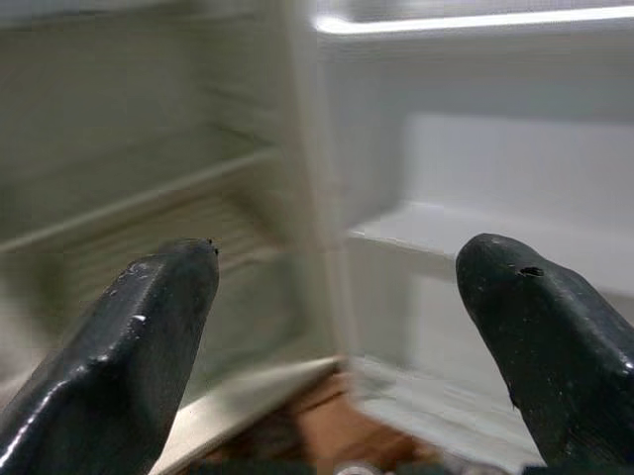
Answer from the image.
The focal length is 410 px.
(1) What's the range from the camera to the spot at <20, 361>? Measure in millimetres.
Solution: 427 millimeters
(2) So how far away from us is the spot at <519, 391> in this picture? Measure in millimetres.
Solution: 80 millimeters
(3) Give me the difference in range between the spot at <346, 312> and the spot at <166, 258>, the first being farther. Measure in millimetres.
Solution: 403 millimeters
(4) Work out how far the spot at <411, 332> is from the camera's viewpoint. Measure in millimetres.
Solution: 495 millimeters
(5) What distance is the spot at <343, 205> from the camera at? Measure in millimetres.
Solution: 409 millimeters
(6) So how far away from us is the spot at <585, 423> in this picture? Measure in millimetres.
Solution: 63 millimeters
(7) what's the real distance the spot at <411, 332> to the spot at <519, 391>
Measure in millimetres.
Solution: 429 millimeters
